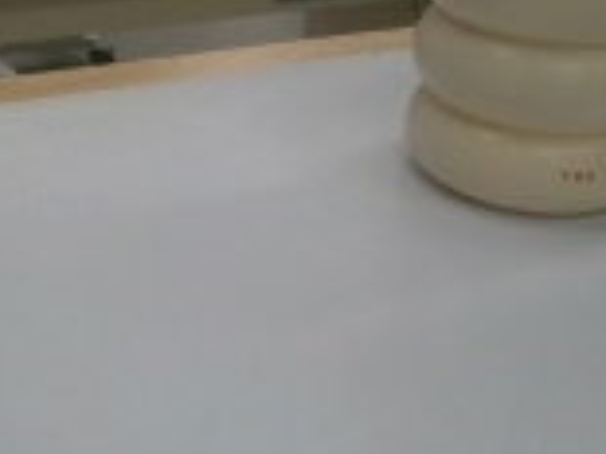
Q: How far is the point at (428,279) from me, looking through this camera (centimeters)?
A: 28.4 centimeters
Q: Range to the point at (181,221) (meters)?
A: 0.311 meters
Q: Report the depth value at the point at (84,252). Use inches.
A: 11.3 inches
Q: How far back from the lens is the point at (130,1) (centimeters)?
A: 147.1 centimeters
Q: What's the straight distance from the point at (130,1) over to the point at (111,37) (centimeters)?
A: 6.9 centimeters
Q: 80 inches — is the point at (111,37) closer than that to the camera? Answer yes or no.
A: Yes
